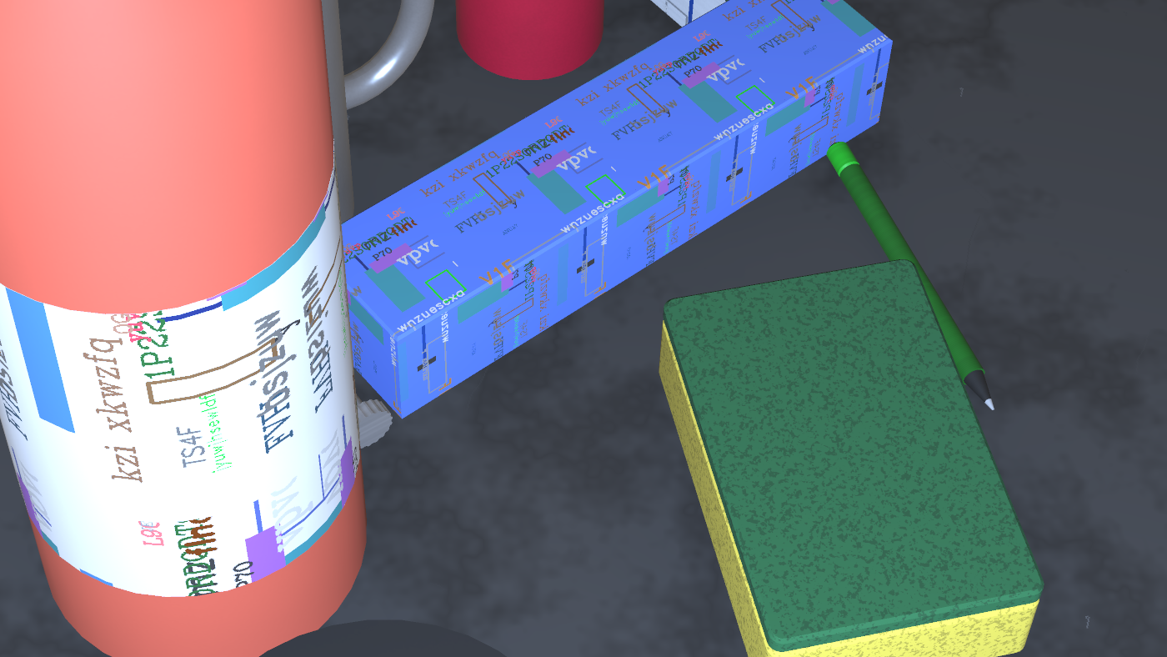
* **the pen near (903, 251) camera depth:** 72.8 centimetres
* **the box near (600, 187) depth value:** 70.0 centimetres
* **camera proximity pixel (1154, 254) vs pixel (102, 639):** pixel (102, 639)
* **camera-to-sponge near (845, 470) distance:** 64.9 centimetres
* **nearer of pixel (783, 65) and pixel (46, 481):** pixel (46, 481)
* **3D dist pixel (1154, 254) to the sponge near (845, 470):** 14.9 centimetres
